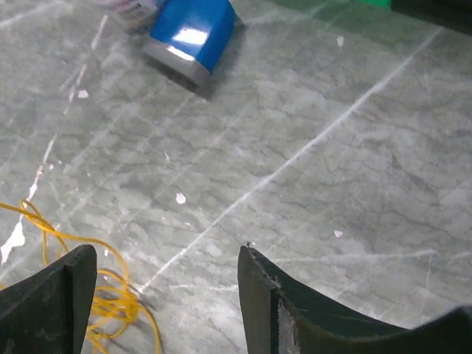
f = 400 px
<question>Check whether the blue lid sits less than 0.3 metres away from the jaw tips. (Y/N)</question>
<answer>Y</answer>
